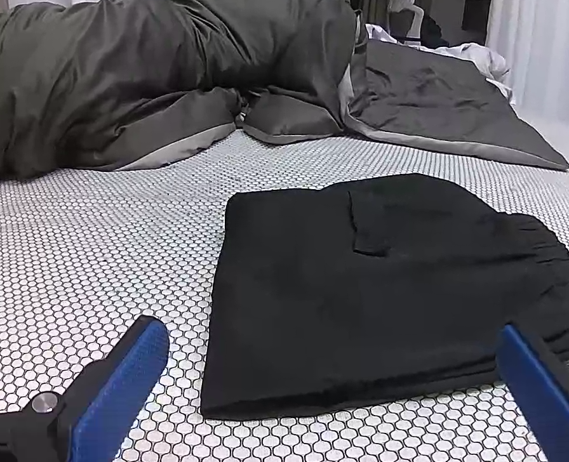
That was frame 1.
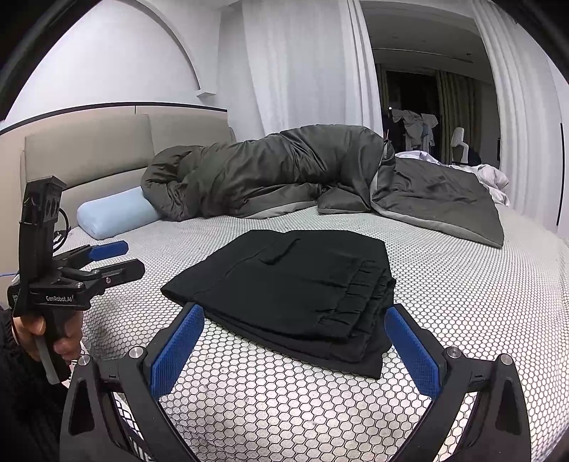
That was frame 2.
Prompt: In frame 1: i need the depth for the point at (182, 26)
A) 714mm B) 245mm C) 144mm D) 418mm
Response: A)

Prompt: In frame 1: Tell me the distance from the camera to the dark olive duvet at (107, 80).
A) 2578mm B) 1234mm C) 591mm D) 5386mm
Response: C)

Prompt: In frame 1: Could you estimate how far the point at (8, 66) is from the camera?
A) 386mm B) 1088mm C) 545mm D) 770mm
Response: C)

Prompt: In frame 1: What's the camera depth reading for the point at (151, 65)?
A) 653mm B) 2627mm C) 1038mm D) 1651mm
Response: A)

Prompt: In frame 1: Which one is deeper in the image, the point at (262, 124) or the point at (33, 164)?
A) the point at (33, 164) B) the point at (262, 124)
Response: B)

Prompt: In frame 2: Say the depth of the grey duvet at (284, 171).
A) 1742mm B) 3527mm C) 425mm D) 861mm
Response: D)

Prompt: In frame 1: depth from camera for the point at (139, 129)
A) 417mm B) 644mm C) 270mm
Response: B)

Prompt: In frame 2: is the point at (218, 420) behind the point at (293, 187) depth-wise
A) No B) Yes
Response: A)

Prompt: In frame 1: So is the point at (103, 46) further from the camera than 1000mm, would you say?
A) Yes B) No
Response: B)

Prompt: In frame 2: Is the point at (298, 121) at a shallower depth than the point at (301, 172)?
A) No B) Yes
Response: A)

